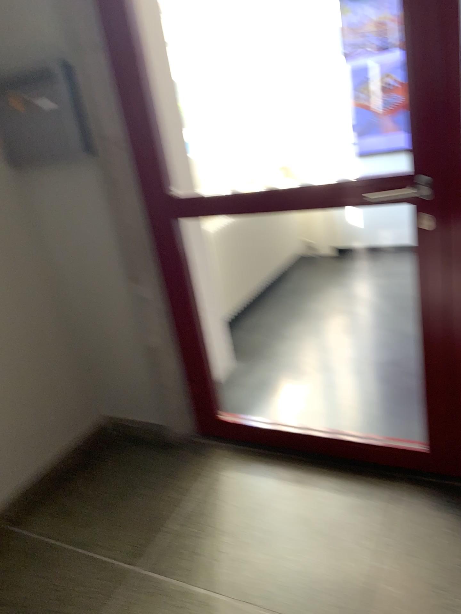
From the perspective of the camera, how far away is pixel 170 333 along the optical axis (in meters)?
2.17

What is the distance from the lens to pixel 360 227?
4.39 meters

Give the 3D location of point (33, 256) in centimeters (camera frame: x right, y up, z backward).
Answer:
(-84, 21, -217)

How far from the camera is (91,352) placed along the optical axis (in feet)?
7.93

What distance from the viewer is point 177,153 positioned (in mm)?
2516

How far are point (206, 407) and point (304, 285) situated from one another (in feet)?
6.10

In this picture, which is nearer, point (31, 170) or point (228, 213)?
point (228, 213)

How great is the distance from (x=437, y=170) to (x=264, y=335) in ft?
6.18

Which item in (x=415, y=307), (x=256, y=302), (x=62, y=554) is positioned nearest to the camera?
(x=415, y=307)

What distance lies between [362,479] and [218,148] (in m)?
2.84

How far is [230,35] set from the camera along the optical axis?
4.11 meters

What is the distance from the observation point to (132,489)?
2096 mm

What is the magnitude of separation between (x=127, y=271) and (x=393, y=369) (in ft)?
4.68

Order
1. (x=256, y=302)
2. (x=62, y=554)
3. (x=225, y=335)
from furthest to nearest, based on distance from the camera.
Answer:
(x=256, y=302)
(x=225, y=335)
(x=62, y=554)

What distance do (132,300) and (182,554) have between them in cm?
98

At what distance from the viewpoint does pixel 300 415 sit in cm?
237

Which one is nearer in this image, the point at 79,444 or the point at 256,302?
the point at 79,444

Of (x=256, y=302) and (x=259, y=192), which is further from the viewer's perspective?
(x=256, y=302)

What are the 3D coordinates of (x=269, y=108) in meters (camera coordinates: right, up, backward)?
(0.31, 1.65, -4.30)

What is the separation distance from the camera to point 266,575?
161 cm

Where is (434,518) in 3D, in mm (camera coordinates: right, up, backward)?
(673, -706, -1702)

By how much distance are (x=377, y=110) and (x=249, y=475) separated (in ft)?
9.94

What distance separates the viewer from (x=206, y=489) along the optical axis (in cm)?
202
